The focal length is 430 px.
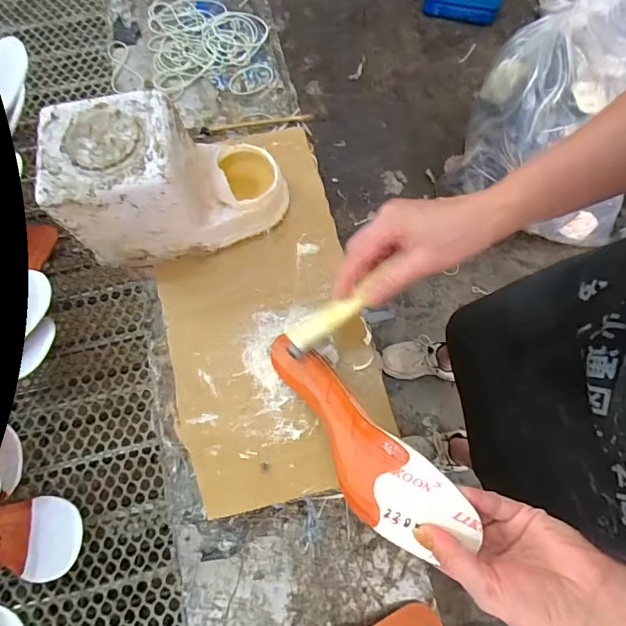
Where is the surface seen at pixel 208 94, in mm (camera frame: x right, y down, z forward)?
(-142, -296, 589)

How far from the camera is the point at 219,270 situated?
45.0 cm

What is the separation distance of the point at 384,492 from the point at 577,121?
1147mm

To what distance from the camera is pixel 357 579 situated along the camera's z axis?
1.409 feet

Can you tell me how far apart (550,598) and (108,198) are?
0.41m

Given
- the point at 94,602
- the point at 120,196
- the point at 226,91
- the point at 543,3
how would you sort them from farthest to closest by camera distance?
the point at 543,3 → the point at 226,91 → the point at 94,602 → the point at 120,196

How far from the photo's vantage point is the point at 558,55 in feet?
3.52

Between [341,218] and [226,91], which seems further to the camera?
[341,218]

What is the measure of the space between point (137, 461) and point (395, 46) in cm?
159.8

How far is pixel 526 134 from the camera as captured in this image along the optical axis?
1091 mm

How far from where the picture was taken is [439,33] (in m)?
1.56

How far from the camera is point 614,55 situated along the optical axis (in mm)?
1077

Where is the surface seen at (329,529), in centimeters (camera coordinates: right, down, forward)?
(1.7, 22.1, 44.2)

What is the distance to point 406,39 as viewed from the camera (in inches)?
60.59

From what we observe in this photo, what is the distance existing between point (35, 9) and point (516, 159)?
106.9 centimetres

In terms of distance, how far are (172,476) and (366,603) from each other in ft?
0.75

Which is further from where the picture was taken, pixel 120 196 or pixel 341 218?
pixel 341 218

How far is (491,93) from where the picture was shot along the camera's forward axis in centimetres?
116.6

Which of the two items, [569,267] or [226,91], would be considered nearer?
[569,267]

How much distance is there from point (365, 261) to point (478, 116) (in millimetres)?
1049

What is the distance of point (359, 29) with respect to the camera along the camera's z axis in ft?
4.97

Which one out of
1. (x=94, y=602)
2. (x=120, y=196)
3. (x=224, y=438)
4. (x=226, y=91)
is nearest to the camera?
(x=120, y=196)

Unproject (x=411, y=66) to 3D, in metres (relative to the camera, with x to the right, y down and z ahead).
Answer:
(0.344, -0.866, 1.520)
